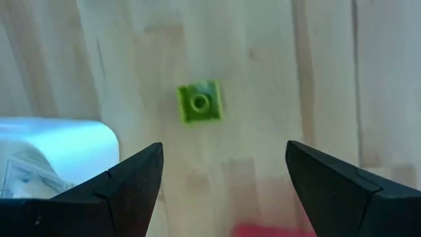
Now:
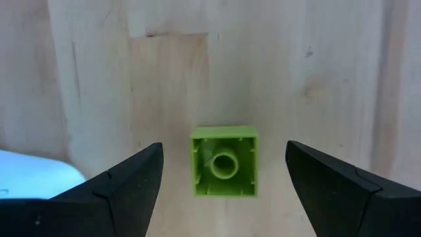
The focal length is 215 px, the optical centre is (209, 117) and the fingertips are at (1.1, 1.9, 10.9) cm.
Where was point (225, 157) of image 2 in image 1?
[200, 97]
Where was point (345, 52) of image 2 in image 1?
[268, 26]
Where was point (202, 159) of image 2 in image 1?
[186, 101]
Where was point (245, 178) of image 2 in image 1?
[213, 108]
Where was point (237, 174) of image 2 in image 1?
[209, 108]
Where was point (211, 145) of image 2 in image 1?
[190, 91]
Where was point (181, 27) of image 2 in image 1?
[165, 22]
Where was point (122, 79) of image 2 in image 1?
[131, 60]
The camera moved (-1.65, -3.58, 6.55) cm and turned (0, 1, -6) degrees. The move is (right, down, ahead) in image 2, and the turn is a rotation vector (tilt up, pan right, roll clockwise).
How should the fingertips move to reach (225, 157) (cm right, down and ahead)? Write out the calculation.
In image 1: (200, 97)
Lens distortion: small
Without the rotation = (200, 97) rotated by (0, -1, 6) degrees = (198, 96)
Disparity in y = 96 − 157 = -61 px
Pixels from centre = 96 − 117 = -21 px
Depth = (focal length × move down − pixels from centre × move ahead) ÷ disparity = (215 × (-3.58) − (-21) × 6.55) ÷ (-61) = (-769.7 − (-137.55)) ÷ (-61) = -632.15 ÷ (-61) = 10.4 cm
Right of the camera = (x − centre x) × depth ÷ focal length = (225 − 209) × 10.4 ÷ 215 = 0.8 cm
Down from the camera = (y − centre y) × depth ÷ focal length = (157 − 117) × 10.4 ÷ 215 = 1.9 cm
Offset = (right, down, depth) − fingertips = (0.8, 1.9, 10.4) − (1.1, 1.9, 10.9) = (-0.3, 0.0, -0.5) cm
Between the fingers? yes
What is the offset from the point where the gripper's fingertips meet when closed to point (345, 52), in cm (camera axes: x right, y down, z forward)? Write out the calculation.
In image 1: (268, 26)
Lens distortion: small
Without the rotation = (268, 26) rotated by (0, -1, 6) degrees = (273, 33)
Disparity in x = 273 − 345 = -72 px
Pixels from centre = 273 − 209 = 64 px
Depth = (focal length × move right − pixels from centre × move ahead) ÷ disparity = (215 × (-1.65) − 64 × 6.55) ÷ (-72) = (-354.75 − 419.2) ÷ (-72) = -773.95 ÷ (-72) = 10.7 cm
Right of the camera = (x − centre x) × depth ÷ focal length = (345 − 209) × 10.7 ÷ 215 = 6.8 cm
Down from the camera = (y − centre y) × depth ÷ focal length = (52 − 117) × 10.7 ÷ 215 = -3.2 cm
Offset = (right, down, depth) − fingertips = (6.8, -3.2, 10.7) − (1.1, 1.9, 10.9) = (5.7, -5.1, -0.2) cm
Between the fingers? no
